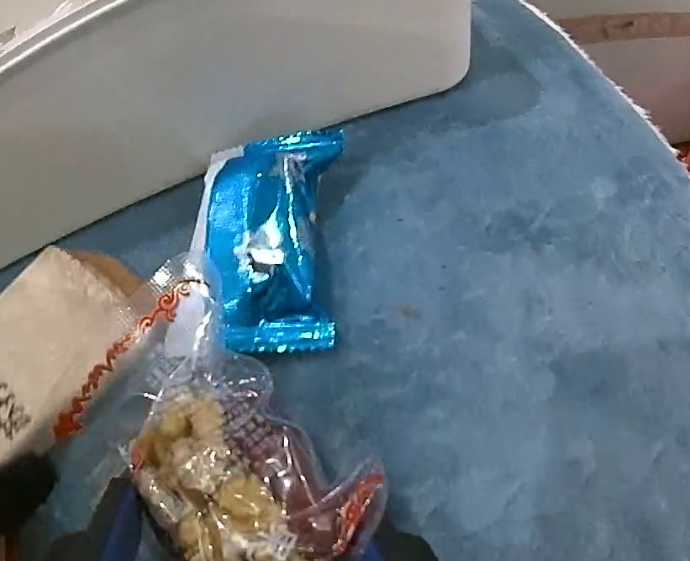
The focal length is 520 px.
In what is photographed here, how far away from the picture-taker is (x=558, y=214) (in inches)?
6.06

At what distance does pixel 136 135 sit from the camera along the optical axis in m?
0.165

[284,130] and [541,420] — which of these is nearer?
[541,420]

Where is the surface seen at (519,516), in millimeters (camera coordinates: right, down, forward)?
(44, 54, 109)

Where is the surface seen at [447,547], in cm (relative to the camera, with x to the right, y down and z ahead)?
(2.7, 6.1, 10.8)

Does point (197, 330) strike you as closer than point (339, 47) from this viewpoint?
Yes

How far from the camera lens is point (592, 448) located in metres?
0.115

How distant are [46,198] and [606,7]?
899 mm

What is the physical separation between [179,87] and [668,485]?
0.185 metres

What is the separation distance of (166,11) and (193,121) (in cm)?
4.6

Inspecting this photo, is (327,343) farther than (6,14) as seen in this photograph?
No

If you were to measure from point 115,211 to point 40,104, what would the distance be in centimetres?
6.2

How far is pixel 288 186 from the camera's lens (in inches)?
5.92

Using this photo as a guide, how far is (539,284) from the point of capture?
0.465 feet

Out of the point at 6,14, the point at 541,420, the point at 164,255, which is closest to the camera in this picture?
the point at 541,420

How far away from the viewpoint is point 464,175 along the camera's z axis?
0.168m

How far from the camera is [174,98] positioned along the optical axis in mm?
158

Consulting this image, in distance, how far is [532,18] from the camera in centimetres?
22.0

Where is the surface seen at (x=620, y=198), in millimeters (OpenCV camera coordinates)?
(94, -30, 154)

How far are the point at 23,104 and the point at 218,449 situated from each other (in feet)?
0.414

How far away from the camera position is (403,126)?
0.186 metres

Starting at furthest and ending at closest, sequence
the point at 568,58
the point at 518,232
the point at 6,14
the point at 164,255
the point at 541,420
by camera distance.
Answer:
the point at 6,14, the point at 568,58, the point at 164,255, the point at 518,232, the point at 541,420
